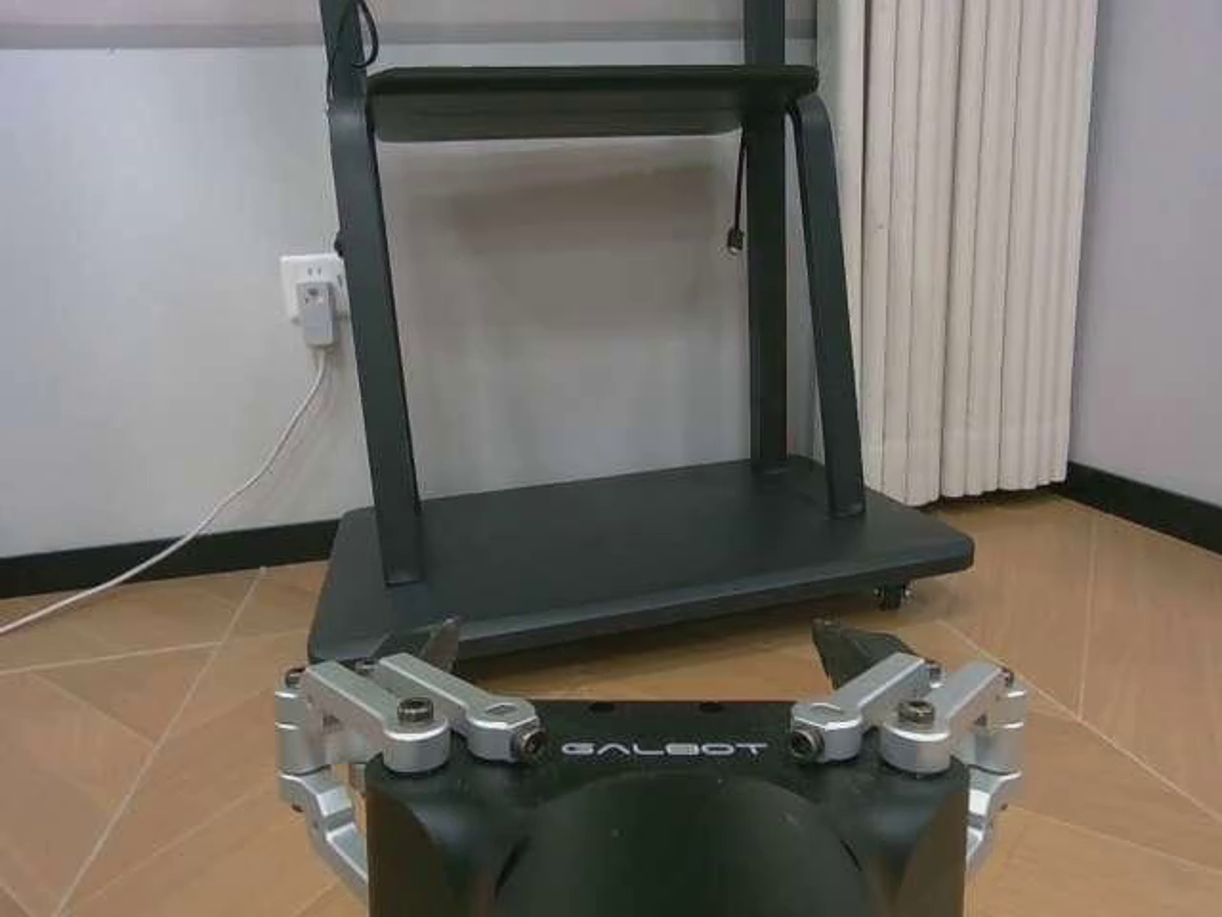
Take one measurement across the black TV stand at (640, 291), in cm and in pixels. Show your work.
Actual size ~ 55.5 cm
Opposite edges: (640, 67), (640, 625)
Size in the image = 625 - 67 = 558 px
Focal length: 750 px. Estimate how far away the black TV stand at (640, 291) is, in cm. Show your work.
Depth = focal length * actual size / size in the image = 750 * 55.5 / 558 = 74.6 cm
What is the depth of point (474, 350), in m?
1.07
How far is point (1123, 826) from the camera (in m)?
0.52
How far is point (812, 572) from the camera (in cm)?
76.4
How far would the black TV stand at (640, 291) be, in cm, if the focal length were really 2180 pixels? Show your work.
Depth = focal length * actual size / size in the image = 2180 * 55.5 / 558 = 216.8 cm
